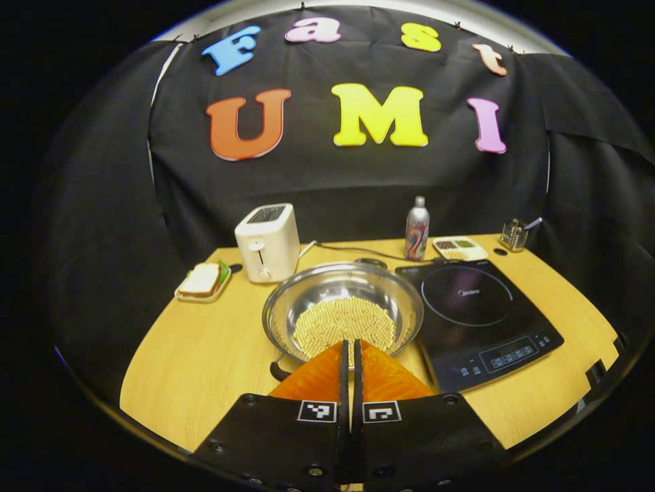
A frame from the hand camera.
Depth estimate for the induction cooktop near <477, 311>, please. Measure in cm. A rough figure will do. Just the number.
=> 28
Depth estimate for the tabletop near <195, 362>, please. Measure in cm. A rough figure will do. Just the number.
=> 29
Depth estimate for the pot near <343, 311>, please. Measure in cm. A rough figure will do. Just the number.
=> 41
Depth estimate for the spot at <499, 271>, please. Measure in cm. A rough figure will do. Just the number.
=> 37
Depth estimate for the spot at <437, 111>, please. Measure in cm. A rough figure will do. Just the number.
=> 58
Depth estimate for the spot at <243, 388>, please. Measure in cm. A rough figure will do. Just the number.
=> 25
